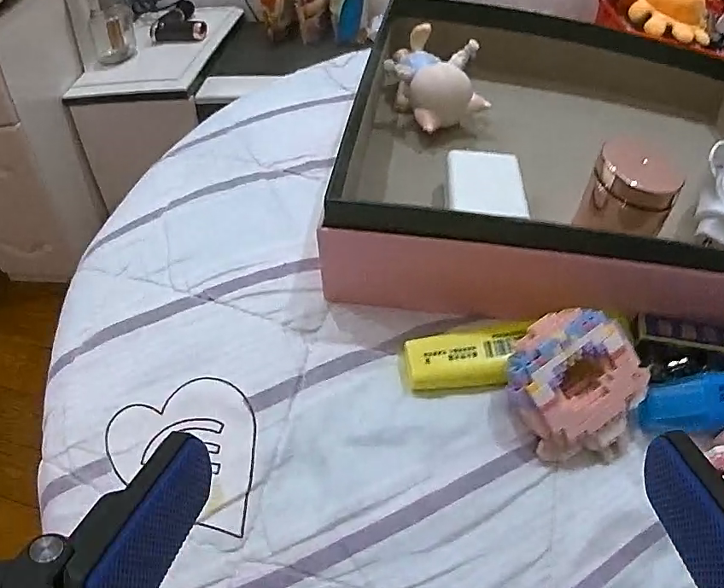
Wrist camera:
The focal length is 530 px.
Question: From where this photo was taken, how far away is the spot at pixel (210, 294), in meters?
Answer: 0.243

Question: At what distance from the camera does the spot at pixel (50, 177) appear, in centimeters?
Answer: 93.6

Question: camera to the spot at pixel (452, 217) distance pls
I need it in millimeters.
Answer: 198

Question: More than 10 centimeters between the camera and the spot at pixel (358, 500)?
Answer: Yes

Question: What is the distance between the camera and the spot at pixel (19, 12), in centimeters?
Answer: 70.6

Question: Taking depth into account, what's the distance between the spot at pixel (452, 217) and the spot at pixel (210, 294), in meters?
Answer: 0.119

